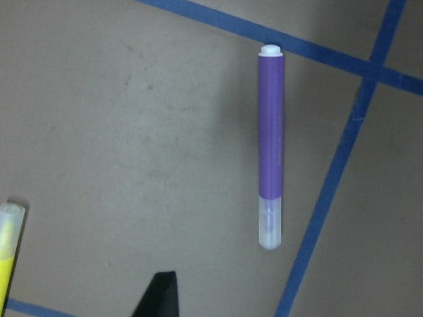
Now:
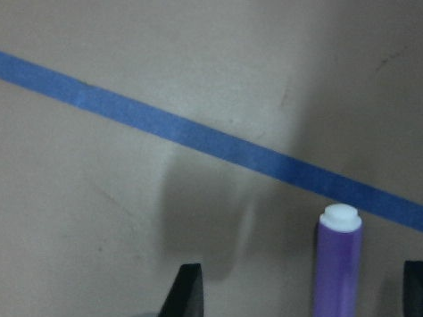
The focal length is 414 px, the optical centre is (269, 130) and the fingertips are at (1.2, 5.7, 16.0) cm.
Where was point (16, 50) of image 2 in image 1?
out of view
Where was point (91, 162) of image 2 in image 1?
[118, 26]
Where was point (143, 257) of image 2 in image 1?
[153, 86]
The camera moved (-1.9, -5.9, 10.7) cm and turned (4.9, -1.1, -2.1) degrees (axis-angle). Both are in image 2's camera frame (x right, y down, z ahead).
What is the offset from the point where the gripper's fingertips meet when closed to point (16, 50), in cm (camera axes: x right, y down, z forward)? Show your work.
Match in image 1: out of view, so can't triangulate
Depth by eye ≈ 15.5 cm
Right of the camera = (x - centre x) * depth / focal length = (16 - 269) * 15.5 / 414 = -9.5 cm
Down from the camera = (y - centre y) * depth / focal length = (50 - 130) * 15.5 / 414 = -3.0 cm
From the fingertips = (right, down, depth) - fingertips = (-9.5, -3.0, 15.5) - (1.2, 5.7, 16.0) = (-10.7, -8.7, -0.5) cm
Between the fingers? no
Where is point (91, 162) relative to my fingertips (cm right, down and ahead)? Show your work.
Match in image 1: (118, 26)
Lens distortion: small
Corrected for the turn = (118, 26) rotated by (-4.9, 1.1, 2.1) degrees = (133, 58)
Parallax in y = 58 - 162 = -104 px
Pixels from centre = 58 - 130 = -72 px
Depth = (focal length * move down - pixels from centre * move ahead) / parallax = (414 * (-5.9) - (-72) * 10.7) / (-104) = (-2442.6 - (-770.4)) / (-104) = -1672.2 / (-104) = 16.1 cm
Right of the camera = (x - centre x) * depth / focal length = (91 - 269) * 16.1 / 414 = -6.9 cm
Down from the camera = (y - centre y) * depth / focal length = (162 - 130) * 16.1 / 414 = 1.2 cm
From the fingertips = (right, down, depth) - fingertips = (-6.9, 1.2, 16.1) - (1.2, 5.7, 16.0) = (-8.1, -4.5, 0.1) cm
Between the fingers? no
